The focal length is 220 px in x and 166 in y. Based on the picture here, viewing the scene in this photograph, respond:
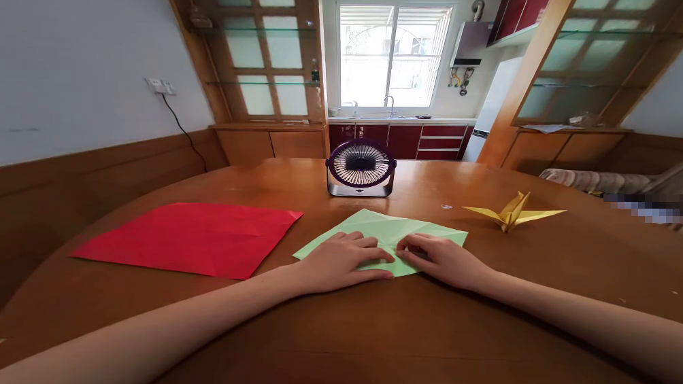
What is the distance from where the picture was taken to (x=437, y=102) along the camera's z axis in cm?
326.0

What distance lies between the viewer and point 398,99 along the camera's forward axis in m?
3.297

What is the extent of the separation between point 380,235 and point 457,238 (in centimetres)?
12.9

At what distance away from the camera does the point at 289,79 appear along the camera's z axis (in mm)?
1809

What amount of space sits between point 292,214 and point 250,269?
170mm

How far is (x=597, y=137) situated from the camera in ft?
5.461

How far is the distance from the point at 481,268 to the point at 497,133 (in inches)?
83.93

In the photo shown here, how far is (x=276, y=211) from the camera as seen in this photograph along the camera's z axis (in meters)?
0.455

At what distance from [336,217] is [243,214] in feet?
0.611

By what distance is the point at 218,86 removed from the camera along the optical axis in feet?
5.848

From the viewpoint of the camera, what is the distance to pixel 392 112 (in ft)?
10.489

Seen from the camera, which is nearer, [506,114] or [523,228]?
[523,228]

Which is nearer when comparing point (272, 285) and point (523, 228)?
point (272, 285)

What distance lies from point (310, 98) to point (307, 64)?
275 mm

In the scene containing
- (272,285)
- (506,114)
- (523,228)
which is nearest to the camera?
(272,285)

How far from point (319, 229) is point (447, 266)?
0.747 ft

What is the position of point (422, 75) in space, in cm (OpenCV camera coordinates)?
(131.9, -249.0, 371.9)

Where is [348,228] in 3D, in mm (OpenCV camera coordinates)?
(14, 90, 391)

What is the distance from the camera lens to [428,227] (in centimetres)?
37.6

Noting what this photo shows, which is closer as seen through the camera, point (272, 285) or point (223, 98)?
point (272, 285)

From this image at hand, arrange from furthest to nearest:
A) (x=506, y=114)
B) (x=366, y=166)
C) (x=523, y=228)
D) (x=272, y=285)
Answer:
1. (x=506, y=114)
2. (x=366, y=166)
3. (x=523, y=228)
4. (x=272, y=285)

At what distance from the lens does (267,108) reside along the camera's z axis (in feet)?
6.335

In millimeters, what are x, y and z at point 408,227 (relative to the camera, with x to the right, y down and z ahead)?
(123, 87, 384)
